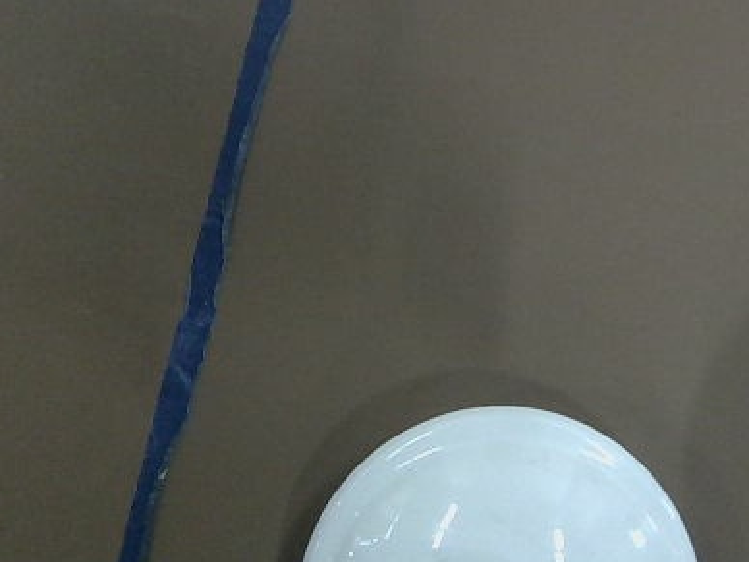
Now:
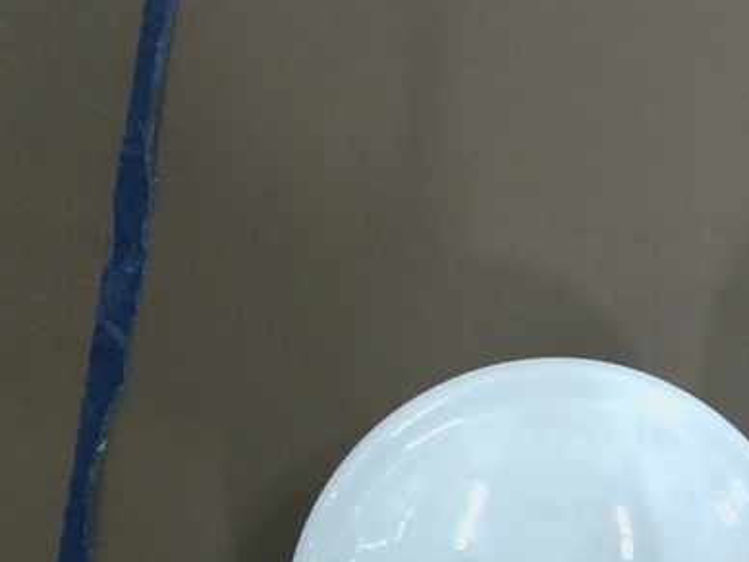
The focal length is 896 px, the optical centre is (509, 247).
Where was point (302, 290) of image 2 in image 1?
[346, 352]
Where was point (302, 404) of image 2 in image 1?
[338, 451]
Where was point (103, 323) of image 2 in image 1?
[173, 368]
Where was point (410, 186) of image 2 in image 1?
[445, 269]
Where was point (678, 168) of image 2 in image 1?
[675, 270]
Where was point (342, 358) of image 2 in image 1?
[376, 413]
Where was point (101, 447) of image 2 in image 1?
[162, 475]
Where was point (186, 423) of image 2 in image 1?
[237, 460]
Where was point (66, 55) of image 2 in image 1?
[165, 138]
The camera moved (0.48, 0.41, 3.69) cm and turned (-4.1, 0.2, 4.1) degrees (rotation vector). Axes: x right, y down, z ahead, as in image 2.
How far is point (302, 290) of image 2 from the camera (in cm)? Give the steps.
In image 1: (346, 352)
Lens distortion: small
Without the rotation = (346, 352) rotated by (4.1, -0.2, -4.1) degrees = (349, 299)
Parallax in x = 349 - 302 = 47 px
Pixels from centre = 349 - 509 = -160 px
Depth = (focal length · move right - pixels from centre · move ahead) / parallax = (896 · 0.48 - (-160) · 3.69) / 47 = (430.08 - (-590.4)) / 47 = 1020.48 / 47 = 21.7 cm
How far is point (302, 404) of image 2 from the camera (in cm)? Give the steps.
In image 1: (338, 451)
Lens distortion: small
Without the rotation = (338, 451) rotated by (4.1, -0.2, -4.1) degrees = (350, 396)
Parallax in x = 350 - 302 = 48 px
Pixels from centre = 350 - 509 = -159 px
Depth = (focal length · move right - pixels from centre · move ahead) / parallax = (896 · 0.48 - (-159) · 3.69) / 48 = (430.08 - (-586.71)) / 48 = 1016.79 / 48 = 21.2 cm
